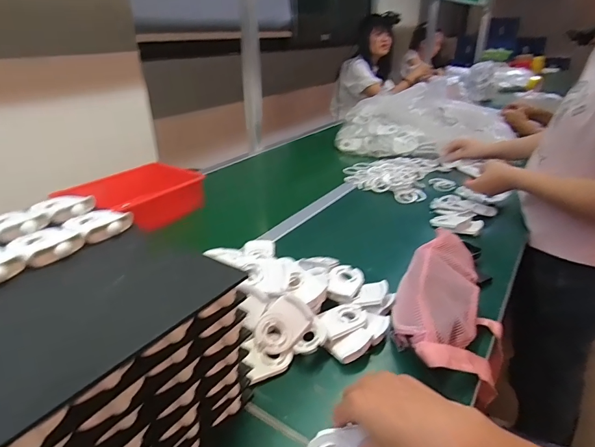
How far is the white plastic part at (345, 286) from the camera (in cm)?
65.0
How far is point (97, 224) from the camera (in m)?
0.469
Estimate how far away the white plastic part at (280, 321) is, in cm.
53.8
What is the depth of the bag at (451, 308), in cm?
60.9
